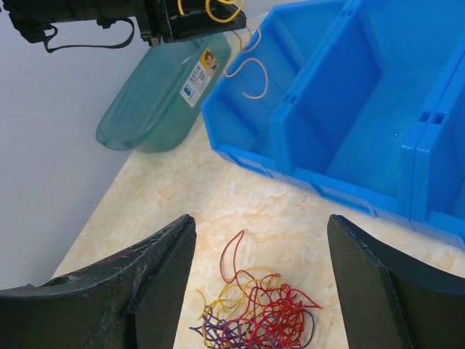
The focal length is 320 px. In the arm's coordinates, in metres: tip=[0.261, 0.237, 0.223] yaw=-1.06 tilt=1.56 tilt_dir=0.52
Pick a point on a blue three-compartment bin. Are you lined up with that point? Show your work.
Blue three-compartment bin: at (413, 139)
Going straight down, the gripper lands at: (381, 323)
Error right in the image ≈ 0.077 m
Error up in the image ≈ 0.097 m
Image right, in the arm's axes = (cos(yaw), sin(yaw)) = (cos(-1.06), sin(-1.06)) = (0.489, -0.872)
Image up, in the arm's axes = (-sin(yaw), cos(yaw)) = (0.872, 0.489)
Move = error right * image right + error up * image up = 0.077 * (0.489, -0.872) + 0.097 * (0.872, 0.489) = (0.122, -0.020) m
Target = tip + move = (0.261, 0.237) + (0.122, -0.020) = (0.383, 0.217) m
Distance to move = sqrt(0.122^2 + (-0.020)^2) = 0.124 m
Lined up (within 0.02 m)? 0.124 >= 0.02, so no
